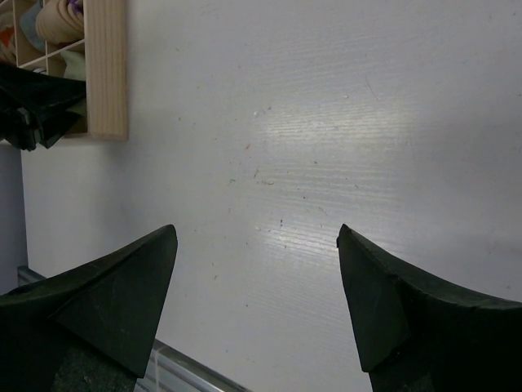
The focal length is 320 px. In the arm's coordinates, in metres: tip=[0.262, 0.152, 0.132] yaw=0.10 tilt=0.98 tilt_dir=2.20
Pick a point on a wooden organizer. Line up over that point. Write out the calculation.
Wooden organizer: pixel (103, 45)
Where the gripper would land: (358, 208)
Error right in the picture: about -0.305 m
Error up in the picture: about 0.180 m
Picture right, in the arm's axes = (cos(yaw), sin(yaw)) = (cos(0.10), sin(0.10)) = (0.995, 0.100)
Picture up, in the arm's axes = (-sin(yaw), cos(yaw)) = (-0.100, 0.995)
Move = error right * picture right + error up * picture up = -0.305 * (0.995, 0.100) + 0.180 * (-0.100, 0.995) = (-0.321, 0.149) m
Target = tip + move = (0.262, 0.152) + (-0.321, 0.149) = (-0.059, 0.301) m
Length of the move = sqrt((-0.321)^2 + 0.149^2) = 0.354 m
Lined up to begin with (within 0.02 m)? 0.354 >= 0.02, so no
